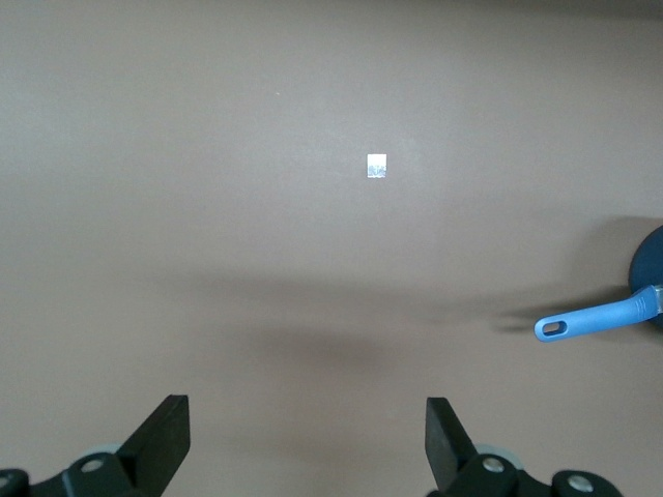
> Can you tell if point [514, 83] is more than 30 centimeters away from the camera? Format: JSON
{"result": true}
> Checking: how far is point [191, 451] from point [391, 167], in centimetres? Format: JSON
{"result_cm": 49}
> In the actual world, point [514, 83] is how far from point [645, 174], in centimetres? Format: JSON
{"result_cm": 21}
> At what distance from the camera does point [645, 174] appear, in centimetres? Format: JSON
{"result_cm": 53}
